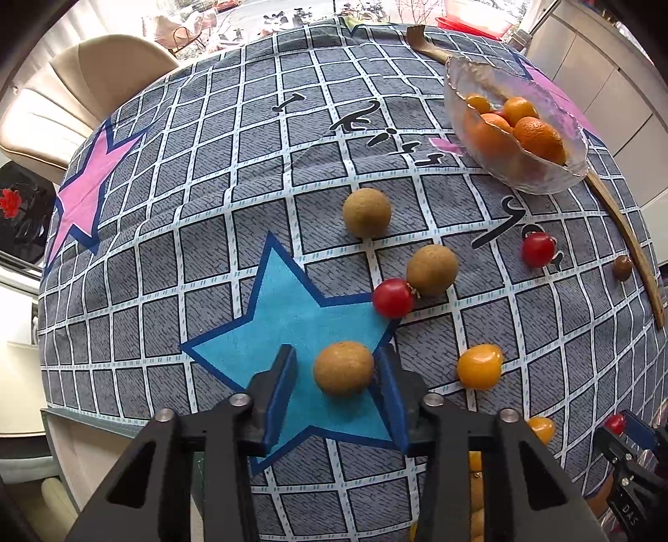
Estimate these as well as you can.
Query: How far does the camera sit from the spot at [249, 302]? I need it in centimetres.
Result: 13.8 centimetres
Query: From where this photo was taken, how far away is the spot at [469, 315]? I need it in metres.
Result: 0.129 metres
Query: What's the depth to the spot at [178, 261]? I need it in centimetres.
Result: 14.6 centimetres
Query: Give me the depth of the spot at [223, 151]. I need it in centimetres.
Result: 16.8 centimetres
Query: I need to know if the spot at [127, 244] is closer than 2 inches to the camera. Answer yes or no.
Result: No
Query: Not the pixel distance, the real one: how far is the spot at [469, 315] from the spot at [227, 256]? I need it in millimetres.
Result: 145 millimetres
